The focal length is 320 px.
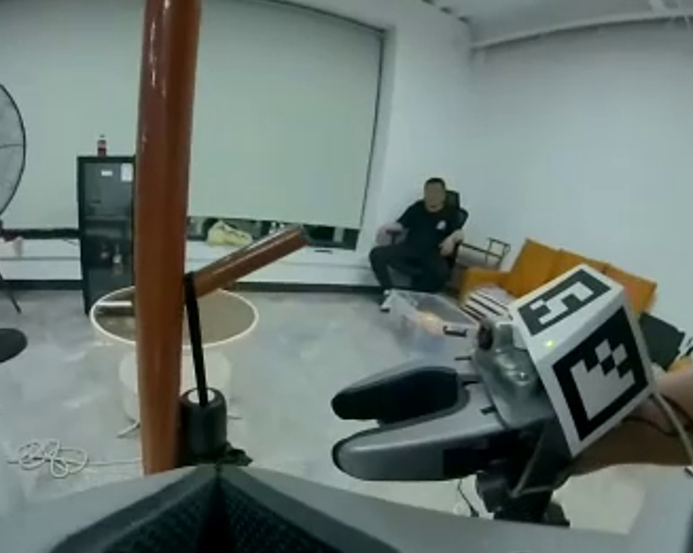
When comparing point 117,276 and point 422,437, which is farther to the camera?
point 117,276

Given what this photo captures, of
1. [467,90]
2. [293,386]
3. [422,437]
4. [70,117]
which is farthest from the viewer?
[467,90]

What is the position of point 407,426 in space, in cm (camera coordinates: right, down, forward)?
(4.0, 8.6, 18.4)

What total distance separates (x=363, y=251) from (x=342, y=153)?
984 millimetres

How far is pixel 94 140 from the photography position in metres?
1.919

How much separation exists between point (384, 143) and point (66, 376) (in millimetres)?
3181

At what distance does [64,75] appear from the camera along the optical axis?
165.7 centimetres

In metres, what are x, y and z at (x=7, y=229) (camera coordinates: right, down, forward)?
(-2.722, -0.505, 1.645)

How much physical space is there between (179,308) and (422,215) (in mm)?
3150

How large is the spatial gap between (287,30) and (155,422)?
3260mm

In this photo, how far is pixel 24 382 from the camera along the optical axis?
2.818 feet

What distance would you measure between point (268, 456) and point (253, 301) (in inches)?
64.35

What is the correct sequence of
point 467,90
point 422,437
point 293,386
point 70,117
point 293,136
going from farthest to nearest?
1. point 467,90
2. point 293,136
3. point 70,117
4. point 293,386
5. point 422,437

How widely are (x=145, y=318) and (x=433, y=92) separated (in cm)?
371.5

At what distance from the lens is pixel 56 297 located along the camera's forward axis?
1.682 meters

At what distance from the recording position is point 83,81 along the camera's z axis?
1756 mm

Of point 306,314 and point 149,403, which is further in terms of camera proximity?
point 306,314

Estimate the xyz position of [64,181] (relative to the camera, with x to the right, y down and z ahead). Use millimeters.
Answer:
(-2175, -878, 1860)

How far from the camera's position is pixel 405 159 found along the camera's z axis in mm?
3234

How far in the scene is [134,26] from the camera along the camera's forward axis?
1852 millimetres

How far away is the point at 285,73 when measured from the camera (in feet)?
8.500

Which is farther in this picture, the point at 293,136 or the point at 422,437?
the point at 293,136

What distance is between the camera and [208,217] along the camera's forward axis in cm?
257.7
